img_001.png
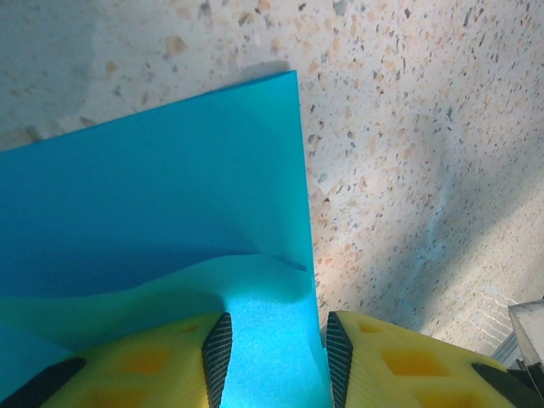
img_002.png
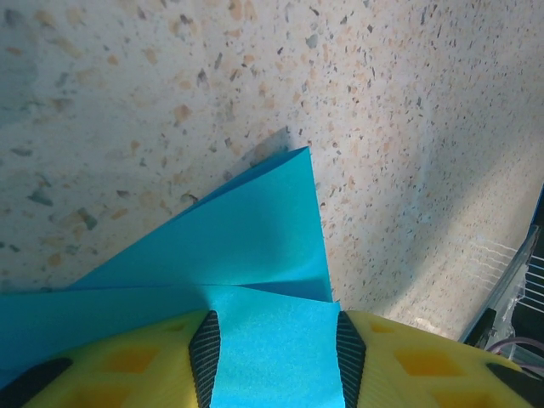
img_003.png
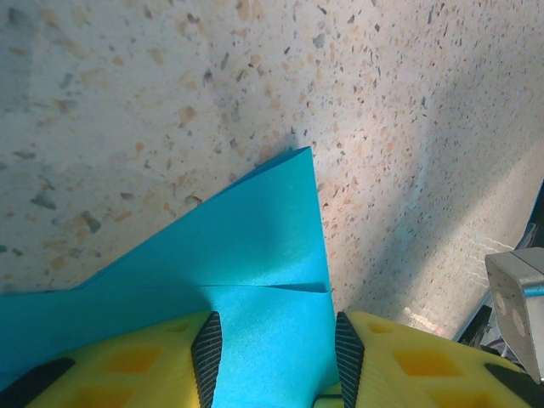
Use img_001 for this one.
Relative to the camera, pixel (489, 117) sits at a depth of 0.150 m.
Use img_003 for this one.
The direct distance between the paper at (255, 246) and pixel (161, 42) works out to 0.056 m.
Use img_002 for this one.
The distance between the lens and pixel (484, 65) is 0.177 m.
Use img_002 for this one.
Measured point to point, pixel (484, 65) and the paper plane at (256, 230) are 0.169 m apart.
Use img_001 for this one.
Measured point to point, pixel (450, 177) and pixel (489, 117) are 0.034 m apart.
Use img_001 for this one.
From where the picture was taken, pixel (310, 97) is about 0.083 m away.
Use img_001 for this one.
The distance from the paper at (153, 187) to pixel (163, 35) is 0.028 m.
